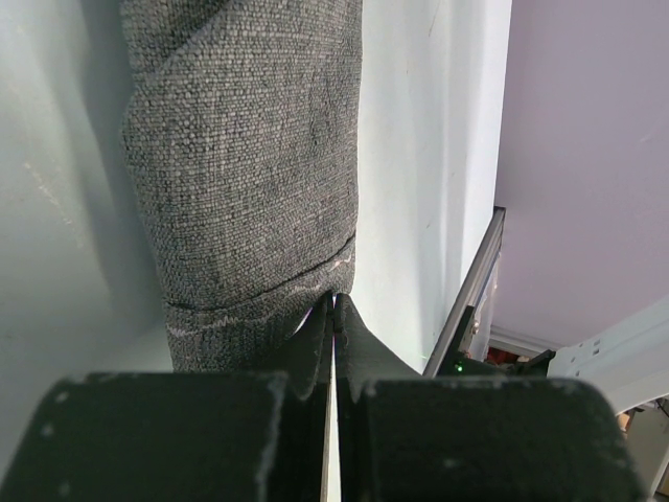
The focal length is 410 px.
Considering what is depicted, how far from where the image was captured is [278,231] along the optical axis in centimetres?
10.8

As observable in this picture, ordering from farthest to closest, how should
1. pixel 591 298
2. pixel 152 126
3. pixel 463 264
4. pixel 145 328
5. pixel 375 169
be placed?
pixel 591 298
pixel 463 264
pixel 375 169
pixel 145 328
pixel 152 126

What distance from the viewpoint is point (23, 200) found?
0.080 meters

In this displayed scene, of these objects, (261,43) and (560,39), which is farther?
(560,39)

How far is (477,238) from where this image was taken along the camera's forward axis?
20.41 inches

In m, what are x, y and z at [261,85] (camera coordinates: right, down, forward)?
(-0.018, -0.037, 0.092)

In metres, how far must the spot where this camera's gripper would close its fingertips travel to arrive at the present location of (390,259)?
0.126

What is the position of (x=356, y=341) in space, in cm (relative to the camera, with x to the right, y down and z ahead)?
(0.4, 2.2, 9.9)

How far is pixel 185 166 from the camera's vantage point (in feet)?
0.279

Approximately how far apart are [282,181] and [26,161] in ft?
0.176

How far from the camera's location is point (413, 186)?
284 millimetres

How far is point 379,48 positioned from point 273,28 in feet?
0.427

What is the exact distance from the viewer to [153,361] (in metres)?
0.115

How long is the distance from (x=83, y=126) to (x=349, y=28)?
0.241 feet

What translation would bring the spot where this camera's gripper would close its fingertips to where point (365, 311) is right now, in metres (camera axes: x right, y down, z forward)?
(0.017, 0.020, 0.098)

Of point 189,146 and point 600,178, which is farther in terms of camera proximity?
point 600,178

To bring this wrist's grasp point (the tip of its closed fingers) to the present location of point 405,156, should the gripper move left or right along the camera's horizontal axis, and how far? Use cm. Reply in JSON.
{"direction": "right", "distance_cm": 4.3}

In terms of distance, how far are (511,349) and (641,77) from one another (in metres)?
0.530

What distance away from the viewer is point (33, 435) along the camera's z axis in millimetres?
31

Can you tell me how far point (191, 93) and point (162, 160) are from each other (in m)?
0.015

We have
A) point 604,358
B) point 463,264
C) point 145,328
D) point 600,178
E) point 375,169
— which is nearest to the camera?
point 145,328

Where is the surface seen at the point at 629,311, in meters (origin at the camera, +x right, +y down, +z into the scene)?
(0.485, 0.105, 0.679)

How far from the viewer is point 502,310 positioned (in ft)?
2.639

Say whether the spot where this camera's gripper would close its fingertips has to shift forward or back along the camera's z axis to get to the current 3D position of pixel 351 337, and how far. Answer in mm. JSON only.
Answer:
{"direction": "back", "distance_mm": 48}

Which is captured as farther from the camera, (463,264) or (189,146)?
(463,264)

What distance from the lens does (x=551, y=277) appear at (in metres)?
0.708

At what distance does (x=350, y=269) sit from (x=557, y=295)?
0.702m
